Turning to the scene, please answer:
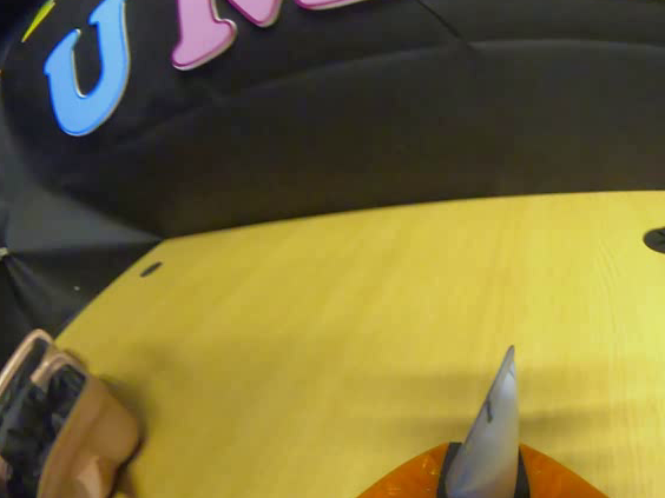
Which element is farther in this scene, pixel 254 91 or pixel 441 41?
pixel 254 91

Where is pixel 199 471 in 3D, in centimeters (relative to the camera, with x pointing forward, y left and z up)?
(24.0, 12.7, -18.5)

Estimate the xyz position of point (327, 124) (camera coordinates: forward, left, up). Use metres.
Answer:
(0.475, 0.018, 0.183)

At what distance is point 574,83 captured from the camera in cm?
31.5

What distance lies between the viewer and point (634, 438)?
13.0cm

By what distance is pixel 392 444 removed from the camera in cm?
20.4

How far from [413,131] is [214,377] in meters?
0.381

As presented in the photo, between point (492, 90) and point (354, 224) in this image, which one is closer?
point (492, 90)

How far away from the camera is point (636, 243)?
27.5cm

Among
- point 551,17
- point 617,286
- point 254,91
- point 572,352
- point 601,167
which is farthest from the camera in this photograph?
point 254,91

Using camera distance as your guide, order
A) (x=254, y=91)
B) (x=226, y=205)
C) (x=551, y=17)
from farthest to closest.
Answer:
(x=226, y=205) → (x=254, y=91) → (x=551, y=17)

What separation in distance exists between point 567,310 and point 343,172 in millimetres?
371

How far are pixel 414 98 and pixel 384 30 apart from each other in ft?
0.343

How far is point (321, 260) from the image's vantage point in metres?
0.463

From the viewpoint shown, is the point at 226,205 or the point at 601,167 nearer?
the point at 601,167

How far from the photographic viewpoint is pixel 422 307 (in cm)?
31.4

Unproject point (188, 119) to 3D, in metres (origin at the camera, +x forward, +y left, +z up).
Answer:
(0.539, 0.249, 0.228)

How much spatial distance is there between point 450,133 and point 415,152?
0.055m

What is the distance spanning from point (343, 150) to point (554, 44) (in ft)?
0.992

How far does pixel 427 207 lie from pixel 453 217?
0.184 feet

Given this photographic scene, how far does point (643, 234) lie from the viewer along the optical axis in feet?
0.924

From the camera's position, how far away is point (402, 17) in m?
0.345

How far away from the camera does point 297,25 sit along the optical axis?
39.0cm
